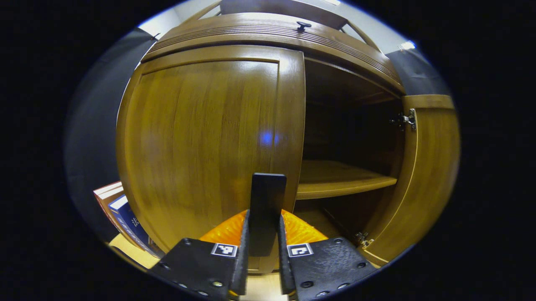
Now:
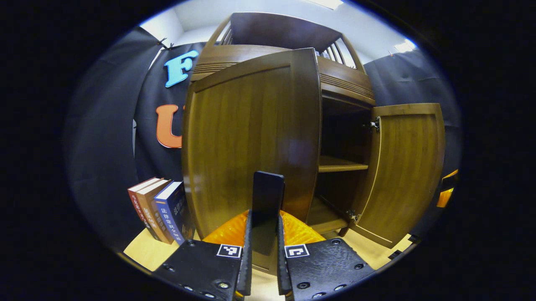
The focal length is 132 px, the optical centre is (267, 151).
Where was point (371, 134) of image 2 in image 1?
[403, 134]
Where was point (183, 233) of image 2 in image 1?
[149, 244]
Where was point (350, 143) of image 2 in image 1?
[372, 146]
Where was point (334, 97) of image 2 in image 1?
[359, 73]
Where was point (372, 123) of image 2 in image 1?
[406, 117]
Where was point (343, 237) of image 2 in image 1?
hidden
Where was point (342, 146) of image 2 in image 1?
[360, 149]
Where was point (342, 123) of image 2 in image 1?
[361, 119]
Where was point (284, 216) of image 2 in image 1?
on the gripper
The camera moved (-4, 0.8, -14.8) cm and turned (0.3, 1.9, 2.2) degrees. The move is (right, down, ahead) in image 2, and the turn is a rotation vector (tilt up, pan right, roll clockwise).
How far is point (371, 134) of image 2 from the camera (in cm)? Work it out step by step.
Match in image 1: (403, 134)
Lens distortion: too large to triangulate
Depth ≈ 32.5 cm
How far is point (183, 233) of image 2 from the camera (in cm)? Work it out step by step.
Match in image 1: (149, 244)
Lens distortion: too large to triangulate
Depth ≈ 27.8 cm
